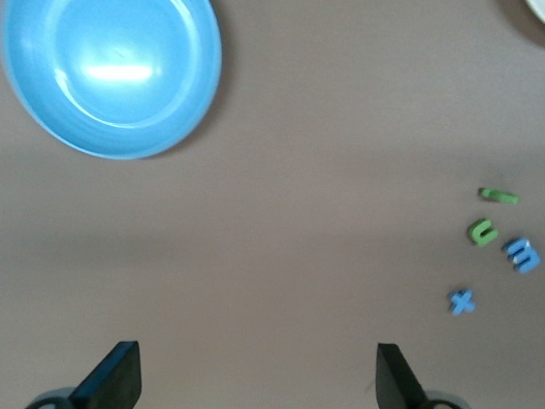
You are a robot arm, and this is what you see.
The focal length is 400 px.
Let me know the depth of the spot at pixel column 417, row 191.
Answer: The camera depth at the spot at pixel column 417, row 191 is 41.9 cm.
Let me know the depth of the spot at pixel column 207, row 269.
Answer: The spot at pixel column 207, row 269 lies at roughly 44.2 cm from the camera.
What's the z-distance of the spot at pixel column 64, row 344 from the camera?
Answer: From the viewpoint of this photo, the spot at pixel column 64, row 344 is 46.4 cm away.
camera to the spot at pixel column 330, row 396 distance pls
Answer: The depth of the spot at pixel column 330, row 396 is 47.3 cm.
What is the depth value of the spot at pixel column 90, row 201?
Answer: The spot at pixel column 90, row 201 appears at a camera distance of 42.8 cm.
For the log: distance between the spot at pixel column 90, row 201 and the spot at pixel column 207, row 269?
Answer: A straight line from the spot at pixel column 90, row 201 to the spot at pixel column 207, row 269 would be 14.3 cm long.
